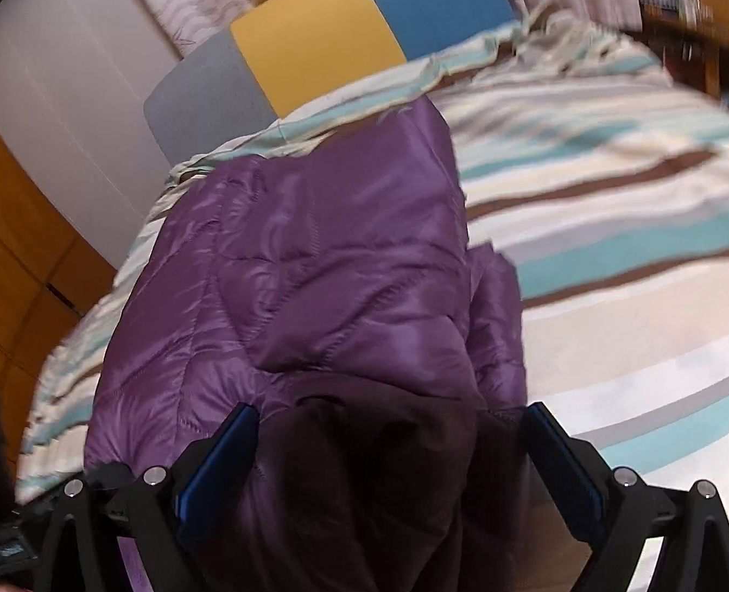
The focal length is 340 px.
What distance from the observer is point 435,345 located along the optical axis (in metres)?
0.108

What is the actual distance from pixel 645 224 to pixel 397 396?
0.618 ft

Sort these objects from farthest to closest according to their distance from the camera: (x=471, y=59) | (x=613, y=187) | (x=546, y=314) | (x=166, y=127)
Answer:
1. (x=166, y=127)
2. (x=471, y=59)
3. (x=613, y=187)
4. (x=546, y=314)

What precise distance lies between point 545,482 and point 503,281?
4.04 inches

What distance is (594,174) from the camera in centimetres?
19.4

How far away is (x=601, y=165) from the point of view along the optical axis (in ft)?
0.640

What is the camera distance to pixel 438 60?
0.693 meters

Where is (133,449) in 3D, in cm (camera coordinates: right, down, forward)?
(-11.3, 7.0, 12.0)

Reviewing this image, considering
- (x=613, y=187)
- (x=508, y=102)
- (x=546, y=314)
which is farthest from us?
(x=508, y=102)

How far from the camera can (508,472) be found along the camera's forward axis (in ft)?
0.323

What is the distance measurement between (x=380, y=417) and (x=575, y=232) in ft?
0.543

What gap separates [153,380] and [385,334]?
4.54 inches

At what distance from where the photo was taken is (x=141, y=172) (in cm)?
117.1

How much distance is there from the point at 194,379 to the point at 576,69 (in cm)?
78.0

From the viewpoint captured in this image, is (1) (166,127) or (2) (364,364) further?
(1) (166,127)

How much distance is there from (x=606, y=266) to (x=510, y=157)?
0.138 metres

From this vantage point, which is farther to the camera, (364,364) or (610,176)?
(610,176)

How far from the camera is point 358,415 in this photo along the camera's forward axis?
9.8cm

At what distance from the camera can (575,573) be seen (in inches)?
2.95

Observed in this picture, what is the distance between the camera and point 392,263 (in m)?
0.124

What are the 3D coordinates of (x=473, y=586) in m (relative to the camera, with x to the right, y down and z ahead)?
(0.036, 0.102, 0.080)

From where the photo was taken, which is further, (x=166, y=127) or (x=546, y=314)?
(x=166, y=127)

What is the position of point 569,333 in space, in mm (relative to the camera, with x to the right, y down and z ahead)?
(99, 17, 140)
